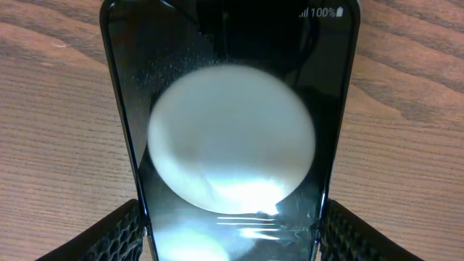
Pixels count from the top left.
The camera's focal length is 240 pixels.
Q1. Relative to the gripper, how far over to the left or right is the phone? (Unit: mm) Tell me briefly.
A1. 18 mm to the left.

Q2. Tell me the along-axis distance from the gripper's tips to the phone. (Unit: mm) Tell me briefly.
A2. 8 mm in the pointing direction.

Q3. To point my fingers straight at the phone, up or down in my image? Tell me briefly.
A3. The answer is up.

